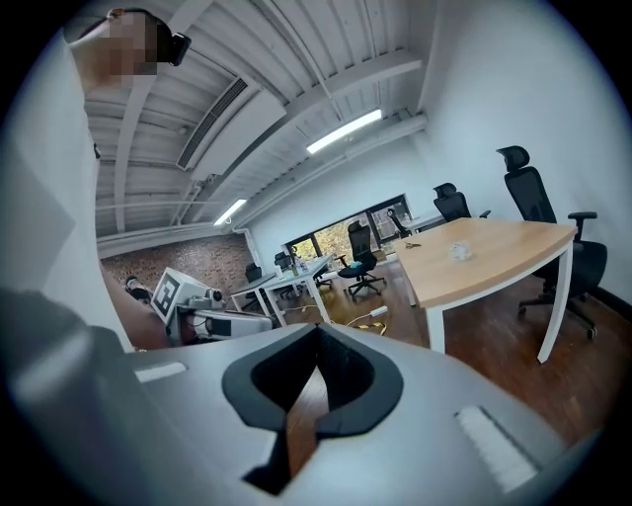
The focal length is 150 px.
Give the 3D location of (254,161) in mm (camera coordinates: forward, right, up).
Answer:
(2496, -1215, 1731)

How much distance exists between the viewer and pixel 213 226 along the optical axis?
3699mm

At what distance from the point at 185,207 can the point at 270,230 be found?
2.419 m

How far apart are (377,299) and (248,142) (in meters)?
2.741

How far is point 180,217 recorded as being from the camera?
8.098 ft

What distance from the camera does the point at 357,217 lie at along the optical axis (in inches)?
139.42

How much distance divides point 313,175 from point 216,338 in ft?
10.713

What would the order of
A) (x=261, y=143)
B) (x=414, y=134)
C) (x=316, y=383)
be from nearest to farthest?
(x=316, y=383)
(x=261, y=143)
(x=414, y=134)

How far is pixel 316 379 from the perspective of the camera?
1035 millimetres

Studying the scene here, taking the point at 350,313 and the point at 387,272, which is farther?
the point at 387,272

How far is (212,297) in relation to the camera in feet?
0.635

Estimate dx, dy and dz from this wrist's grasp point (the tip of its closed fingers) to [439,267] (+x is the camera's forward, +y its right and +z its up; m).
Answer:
(0.418, 0.522, -0.014)

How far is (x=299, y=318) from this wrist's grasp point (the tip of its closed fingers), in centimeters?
239.2

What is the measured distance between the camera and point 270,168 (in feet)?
9.713

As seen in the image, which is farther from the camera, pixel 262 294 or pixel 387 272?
pixel 262 294

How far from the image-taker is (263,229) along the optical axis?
449.6 cm

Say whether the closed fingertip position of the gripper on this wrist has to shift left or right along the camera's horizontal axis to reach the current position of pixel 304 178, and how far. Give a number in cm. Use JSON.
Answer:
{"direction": "left", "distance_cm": 25.7}

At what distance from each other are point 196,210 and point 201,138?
84.80 inches

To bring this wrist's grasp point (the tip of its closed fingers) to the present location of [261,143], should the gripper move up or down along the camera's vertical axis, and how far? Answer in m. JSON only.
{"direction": "up", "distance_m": 1.585}

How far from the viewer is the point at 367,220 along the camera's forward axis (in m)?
3.478

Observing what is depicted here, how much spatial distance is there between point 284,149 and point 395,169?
2358 mm

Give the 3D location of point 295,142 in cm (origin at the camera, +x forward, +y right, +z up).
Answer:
(245.0, -41.1, 205.9)

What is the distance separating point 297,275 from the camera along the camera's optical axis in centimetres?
177.0

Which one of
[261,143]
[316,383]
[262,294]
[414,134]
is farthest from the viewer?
[262,294]

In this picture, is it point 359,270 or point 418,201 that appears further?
point 418,201

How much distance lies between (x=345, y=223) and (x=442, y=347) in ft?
11.342

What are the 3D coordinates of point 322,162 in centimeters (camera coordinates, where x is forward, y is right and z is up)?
(269.3, 9.7, 175.6)
